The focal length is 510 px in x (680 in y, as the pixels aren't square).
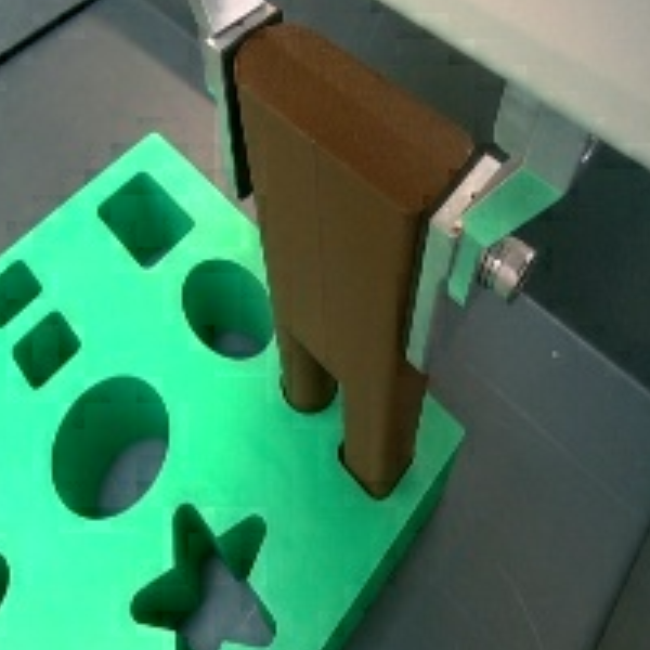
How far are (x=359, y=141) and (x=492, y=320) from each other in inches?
8.56

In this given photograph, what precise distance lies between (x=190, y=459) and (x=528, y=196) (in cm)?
16.9

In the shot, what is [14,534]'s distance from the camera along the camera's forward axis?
0.209 metres

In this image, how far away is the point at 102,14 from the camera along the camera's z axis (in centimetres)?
46.5

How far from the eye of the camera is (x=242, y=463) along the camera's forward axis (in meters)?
0.217

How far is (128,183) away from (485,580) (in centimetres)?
25.7

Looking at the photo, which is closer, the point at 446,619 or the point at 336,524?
the point at 336,524

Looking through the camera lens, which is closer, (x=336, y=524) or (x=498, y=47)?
(x=498, y=47)

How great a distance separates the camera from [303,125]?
0.401 ft

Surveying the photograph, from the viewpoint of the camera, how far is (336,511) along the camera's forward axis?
20.7cm

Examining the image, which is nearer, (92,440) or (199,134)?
(92,440)

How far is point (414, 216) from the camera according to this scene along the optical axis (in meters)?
0.110

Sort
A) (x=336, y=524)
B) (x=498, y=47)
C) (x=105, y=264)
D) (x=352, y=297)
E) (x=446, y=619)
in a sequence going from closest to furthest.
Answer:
(x=498, y=47) < (x=352, y=297) < (x=336, y=524) < (x=446, y=619) < (x=105, y=264)

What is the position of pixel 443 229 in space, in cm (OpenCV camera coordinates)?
(2.5, -1.5, 10.9)

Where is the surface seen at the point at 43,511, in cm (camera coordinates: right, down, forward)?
(-12.3, 6.1, 21.4)

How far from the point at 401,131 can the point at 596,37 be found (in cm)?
5.4

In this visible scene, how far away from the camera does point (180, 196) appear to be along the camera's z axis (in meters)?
0.294

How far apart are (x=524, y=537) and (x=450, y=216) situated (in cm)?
18.9

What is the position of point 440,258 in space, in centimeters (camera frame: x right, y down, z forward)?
(2.5, -1.1, 11.3)

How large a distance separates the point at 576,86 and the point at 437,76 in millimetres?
240

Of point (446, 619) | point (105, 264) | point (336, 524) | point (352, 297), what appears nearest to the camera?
point (352, 297)

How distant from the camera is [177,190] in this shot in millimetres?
297

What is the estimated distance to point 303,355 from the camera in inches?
7.74
